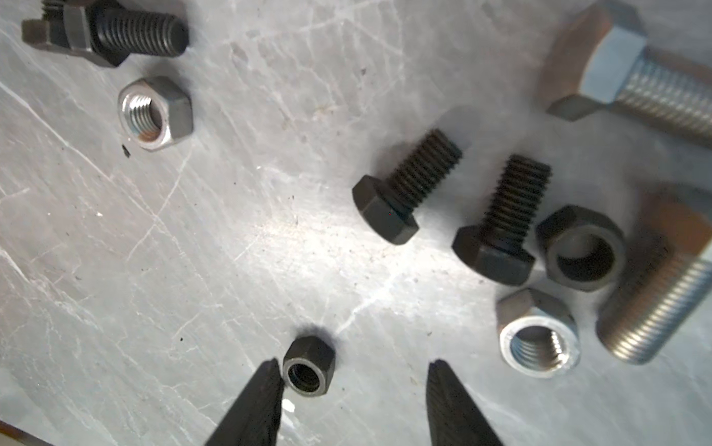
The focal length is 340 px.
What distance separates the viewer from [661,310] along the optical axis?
98 mm

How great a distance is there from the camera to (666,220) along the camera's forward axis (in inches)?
3.50

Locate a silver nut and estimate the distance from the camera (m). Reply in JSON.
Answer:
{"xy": [537, 336], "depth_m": 0.122}

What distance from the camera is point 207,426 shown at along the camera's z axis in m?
0.21

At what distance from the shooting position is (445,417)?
0.265ft

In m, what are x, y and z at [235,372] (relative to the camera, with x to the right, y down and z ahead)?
(-0.062, 0.070, 0.185)

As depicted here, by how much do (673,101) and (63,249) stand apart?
0.26 m

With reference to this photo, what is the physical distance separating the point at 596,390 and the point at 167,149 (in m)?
0.19

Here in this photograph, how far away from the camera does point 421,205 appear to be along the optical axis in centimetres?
12.2

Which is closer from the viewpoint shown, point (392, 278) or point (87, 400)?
point (392, 278)

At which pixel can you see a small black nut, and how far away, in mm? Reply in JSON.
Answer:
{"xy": [308, 366], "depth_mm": 150}

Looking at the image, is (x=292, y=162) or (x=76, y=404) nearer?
(x=292, y=162)

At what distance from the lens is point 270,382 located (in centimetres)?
8.8

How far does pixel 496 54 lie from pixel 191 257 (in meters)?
0.15

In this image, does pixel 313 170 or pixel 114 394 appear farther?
pixel 114 394

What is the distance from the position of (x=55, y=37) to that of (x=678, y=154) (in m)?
0.20

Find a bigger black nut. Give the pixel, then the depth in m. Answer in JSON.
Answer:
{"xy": [583, 248], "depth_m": 0.112}

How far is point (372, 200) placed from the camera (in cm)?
10.3

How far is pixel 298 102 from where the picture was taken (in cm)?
11.9

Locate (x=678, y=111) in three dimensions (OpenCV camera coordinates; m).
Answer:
(0.075, -0.025, 0.078)
